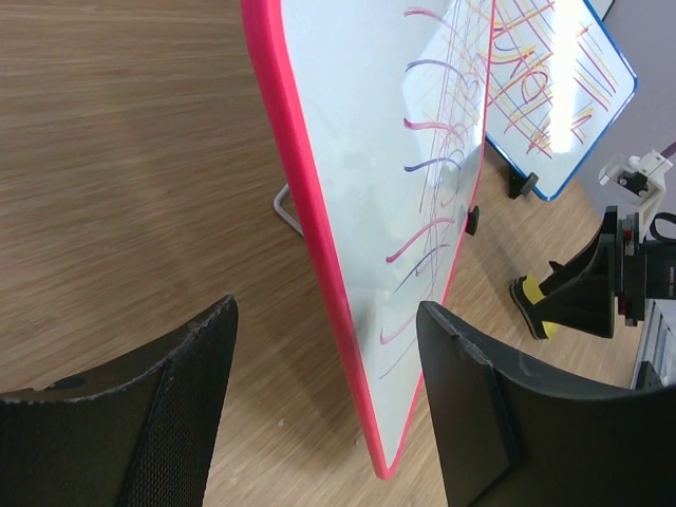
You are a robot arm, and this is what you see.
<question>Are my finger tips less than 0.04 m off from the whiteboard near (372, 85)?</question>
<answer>No.</answer>
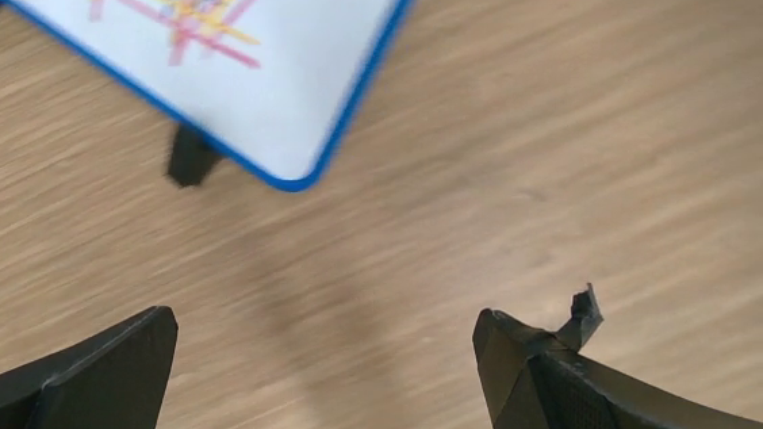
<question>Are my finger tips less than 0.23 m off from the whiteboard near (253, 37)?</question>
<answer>Yes.</answer>
